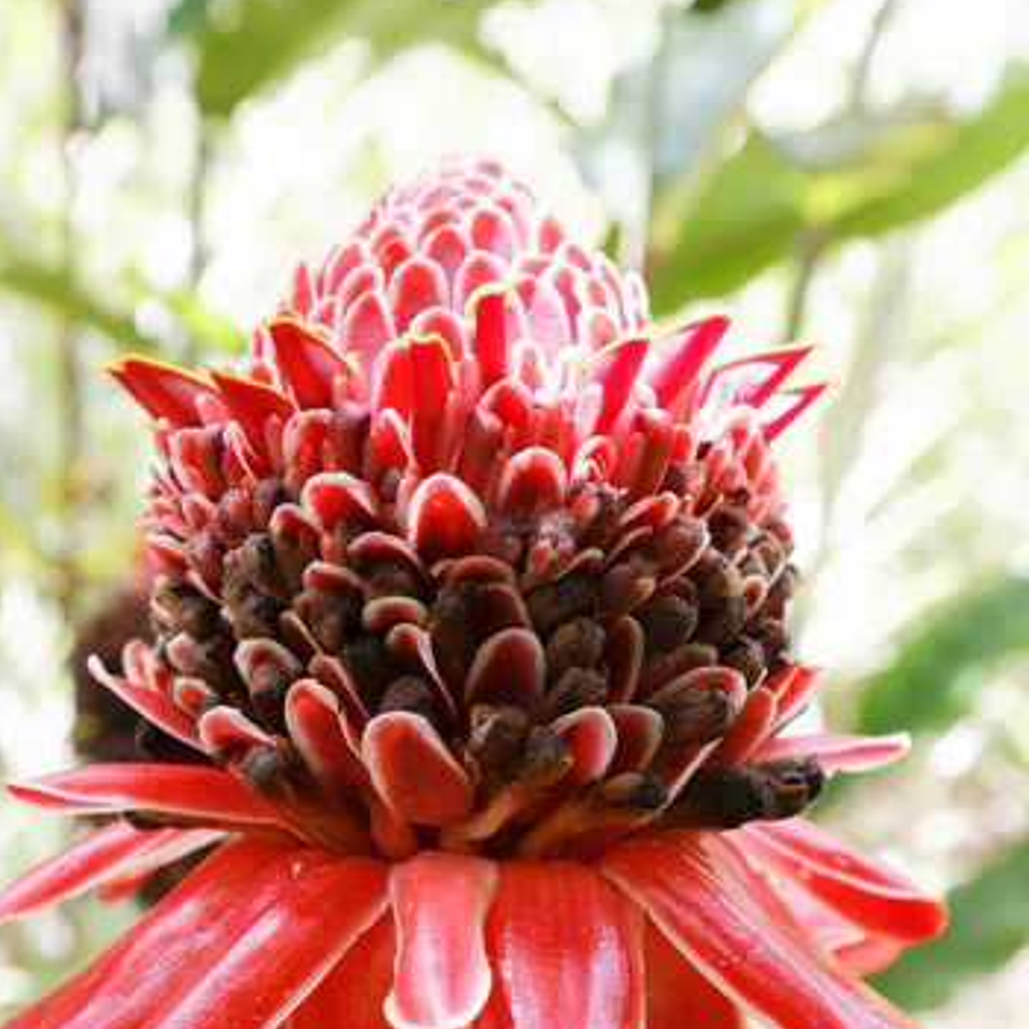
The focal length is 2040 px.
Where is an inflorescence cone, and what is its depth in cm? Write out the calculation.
Location: (474, 548)
Edges: (127, 360), (815, 789)
Size in pixels = sqrt((815 - 127)^2 + (789 - 360)^2) = 811 px
Physical size: about 9.5 cm
Depth = focal length * physical size / size in pixels = 2040 * 9.5 / 811 = 23.9 cm
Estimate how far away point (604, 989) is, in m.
0.219
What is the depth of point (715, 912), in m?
0.225
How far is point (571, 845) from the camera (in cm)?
24.0
